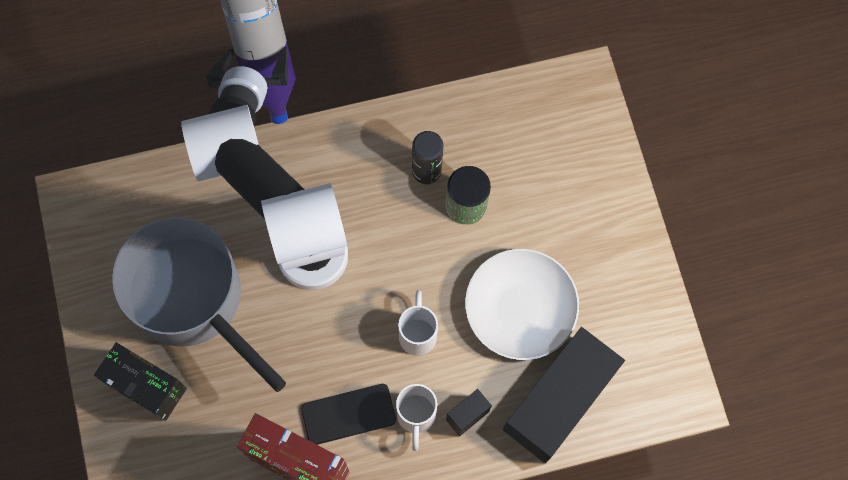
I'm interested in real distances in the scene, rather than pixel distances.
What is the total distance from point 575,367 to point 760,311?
2.986 feet

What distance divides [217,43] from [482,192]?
1110mm

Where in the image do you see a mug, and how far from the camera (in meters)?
(418, 328), 2.131 meters

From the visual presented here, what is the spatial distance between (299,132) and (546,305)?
0.543 m

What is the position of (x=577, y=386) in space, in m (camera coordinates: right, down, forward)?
(0.251, 0.239, 2.017)

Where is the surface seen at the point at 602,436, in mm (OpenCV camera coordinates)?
(302, 332, 2087)

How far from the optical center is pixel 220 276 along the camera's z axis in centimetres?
215.2

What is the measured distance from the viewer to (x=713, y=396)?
6.919 ft

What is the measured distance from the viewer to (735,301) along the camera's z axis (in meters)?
2.785

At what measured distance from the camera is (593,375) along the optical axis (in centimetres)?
202.2

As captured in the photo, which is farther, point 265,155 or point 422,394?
point 422,394

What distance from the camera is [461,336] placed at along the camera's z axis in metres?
2.132

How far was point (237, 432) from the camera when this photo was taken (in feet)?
6.825

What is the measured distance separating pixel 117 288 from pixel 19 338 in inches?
31.65

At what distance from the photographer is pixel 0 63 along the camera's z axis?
9.590ft

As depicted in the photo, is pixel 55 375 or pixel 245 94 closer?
pixel 245 94

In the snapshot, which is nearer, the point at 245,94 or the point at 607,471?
the point at 245,94

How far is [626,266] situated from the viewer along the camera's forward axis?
2.172m
